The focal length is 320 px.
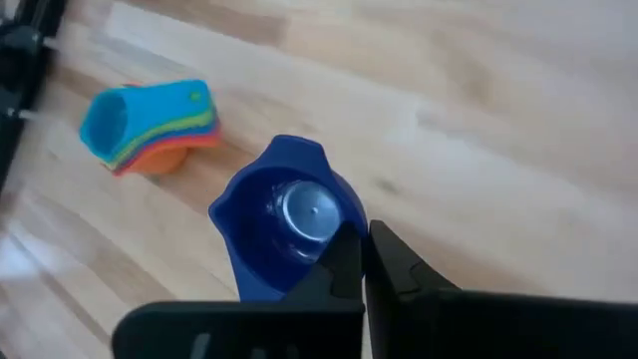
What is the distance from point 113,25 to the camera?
0.418m

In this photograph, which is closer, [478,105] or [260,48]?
[478,105]

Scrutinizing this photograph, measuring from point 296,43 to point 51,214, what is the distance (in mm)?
407

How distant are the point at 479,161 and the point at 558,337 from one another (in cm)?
19.6

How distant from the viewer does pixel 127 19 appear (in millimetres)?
407

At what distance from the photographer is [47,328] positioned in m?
0.402

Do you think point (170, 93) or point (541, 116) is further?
point (170, 93)

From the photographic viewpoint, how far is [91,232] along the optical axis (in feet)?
1.276

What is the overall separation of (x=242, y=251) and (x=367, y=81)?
0.184 metres

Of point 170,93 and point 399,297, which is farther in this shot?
point 170,93

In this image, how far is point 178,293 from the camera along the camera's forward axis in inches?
12.49

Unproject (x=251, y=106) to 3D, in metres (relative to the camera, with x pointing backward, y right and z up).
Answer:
(-0.304, -0.066, 0.071)

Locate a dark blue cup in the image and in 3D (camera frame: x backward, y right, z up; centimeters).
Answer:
(284, 215), at (-12.9, -1.5, -1.4)

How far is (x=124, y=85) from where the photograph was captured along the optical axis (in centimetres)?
39.5

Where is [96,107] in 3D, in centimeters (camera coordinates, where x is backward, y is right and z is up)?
(-29.1, -20.7, 6.8)

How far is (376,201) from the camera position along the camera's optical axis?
0.238 m

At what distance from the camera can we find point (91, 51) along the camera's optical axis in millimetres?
431

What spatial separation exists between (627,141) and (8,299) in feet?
2.272
